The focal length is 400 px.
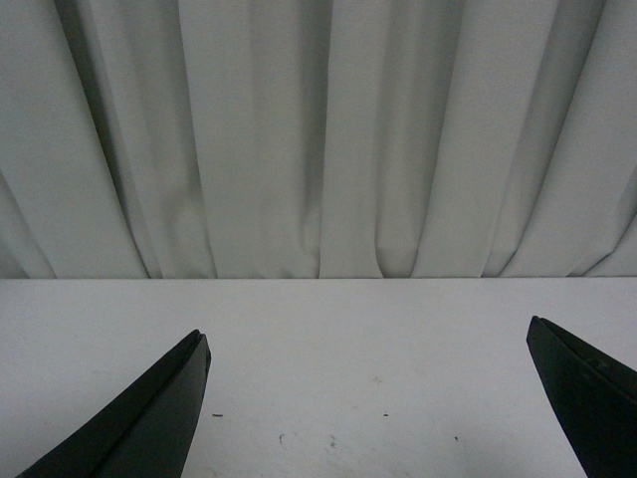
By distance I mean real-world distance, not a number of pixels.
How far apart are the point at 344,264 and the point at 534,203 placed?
239mm

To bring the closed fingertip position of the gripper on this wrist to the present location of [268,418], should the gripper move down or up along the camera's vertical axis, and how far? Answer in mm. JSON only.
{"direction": "down", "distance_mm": 135}

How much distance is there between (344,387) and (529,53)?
13.82 inches

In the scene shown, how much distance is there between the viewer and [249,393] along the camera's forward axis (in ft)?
1.240

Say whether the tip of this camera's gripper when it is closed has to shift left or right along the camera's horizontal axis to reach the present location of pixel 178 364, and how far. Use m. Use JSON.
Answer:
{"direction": "left", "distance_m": 0.039}

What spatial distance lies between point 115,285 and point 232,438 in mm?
290

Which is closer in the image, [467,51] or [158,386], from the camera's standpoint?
[158,386]

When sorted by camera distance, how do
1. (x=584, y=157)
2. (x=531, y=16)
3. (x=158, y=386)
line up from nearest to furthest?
(x=158, y=386), (x=531, y=16), (x=584, y=157)

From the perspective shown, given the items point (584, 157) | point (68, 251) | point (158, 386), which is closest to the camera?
point (158, 386)

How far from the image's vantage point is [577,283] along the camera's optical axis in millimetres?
536

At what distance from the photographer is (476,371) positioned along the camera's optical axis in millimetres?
405

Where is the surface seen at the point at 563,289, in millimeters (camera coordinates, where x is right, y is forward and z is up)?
(327, 525, -61)

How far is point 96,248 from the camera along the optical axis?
1.632 ft

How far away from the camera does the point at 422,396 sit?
0.378 m

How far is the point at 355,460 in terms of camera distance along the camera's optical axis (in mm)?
322

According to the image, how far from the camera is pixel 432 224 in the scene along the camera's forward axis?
470mm

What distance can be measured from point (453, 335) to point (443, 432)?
0.428 feet

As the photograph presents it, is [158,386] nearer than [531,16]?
Yes

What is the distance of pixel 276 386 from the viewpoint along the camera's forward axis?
386 mm

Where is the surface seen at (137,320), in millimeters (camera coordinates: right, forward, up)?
(-214, 466, -90)

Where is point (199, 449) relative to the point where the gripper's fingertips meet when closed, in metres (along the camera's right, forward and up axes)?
(-0.108, 0.228, -0.149)

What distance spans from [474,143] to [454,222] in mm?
101

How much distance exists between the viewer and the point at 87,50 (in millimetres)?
377

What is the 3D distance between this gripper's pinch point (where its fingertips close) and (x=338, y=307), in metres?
0.394

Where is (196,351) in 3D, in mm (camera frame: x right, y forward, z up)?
(-30, 95, -26)

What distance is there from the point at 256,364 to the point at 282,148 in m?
0.227
